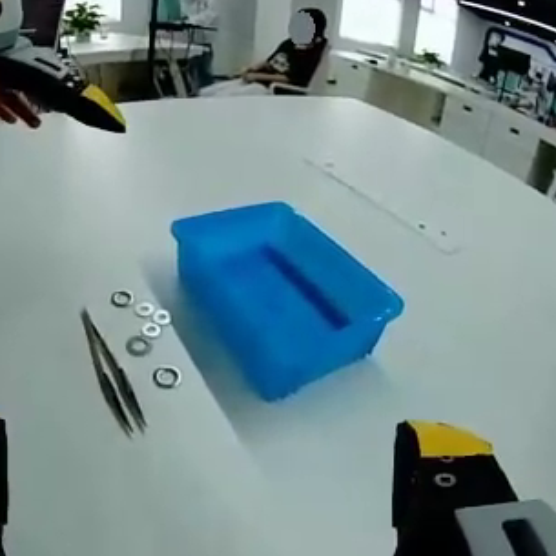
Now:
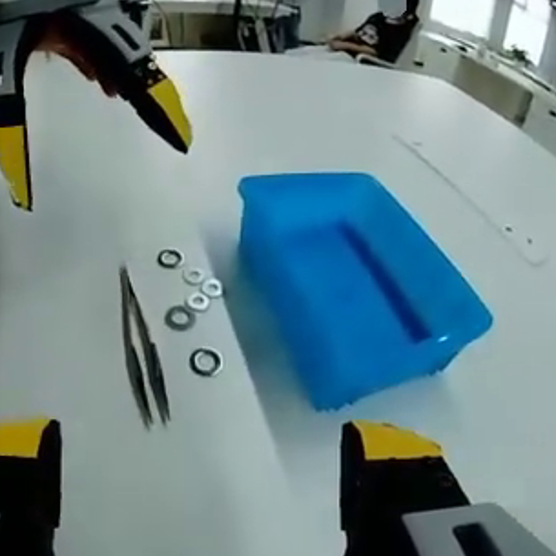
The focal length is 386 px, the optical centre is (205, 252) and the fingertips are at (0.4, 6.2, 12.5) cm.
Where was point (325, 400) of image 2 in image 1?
[272, 392]
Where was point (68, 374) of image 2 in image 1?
[47, 399]
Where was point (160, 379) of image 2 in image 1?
[131, 396]
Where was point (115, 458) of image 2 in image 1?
[102, 467]
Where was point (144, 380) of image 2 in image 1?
[119, 399]
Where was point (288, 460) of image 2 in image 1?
[252, 449]
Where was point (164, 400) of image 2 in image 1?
[139, 412]
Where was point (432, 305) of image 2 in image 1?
[349, 300]
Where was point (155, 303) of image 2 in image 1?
[116, 336]
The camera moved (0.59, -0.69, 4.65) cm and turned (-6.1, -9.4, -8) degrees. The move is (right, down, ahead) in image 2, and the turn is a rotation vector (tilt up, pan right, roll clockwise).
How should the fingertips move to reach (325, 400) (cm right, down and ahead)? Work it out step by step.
Same point in image 1: (272, 392)
Lens distortion: too large to triangulate
Depth by eye: about 18.9 cm
Right of the camera: about 6.4 cm
Down from the camera: about 7.9 cm
From the fingertips = (right, down, depth) - fingertips = (6.4, 7.9, 18.9) - (0.4, 6.2, 12.5) = (6.0, 1.7, 6.4) cm
Between the fingers? no
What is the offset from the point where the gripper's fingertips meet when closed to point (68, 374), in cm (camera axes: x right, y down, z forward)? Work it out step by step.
Same point in image 1: (47, 399)
Lens distortion: too large to triangulate
Depth by eye: about 20.6 cm
Right of the camera: about -8.0 cm
Down from the camera: about 7.1 cm
From the fingertips = (right, down, depth) - fingertips = (-8.0, 7.1, 20.6) - (0.4, 6.2, 12.5) = (-8.4, 0.9, 8.1) cm
Between the fingers? no
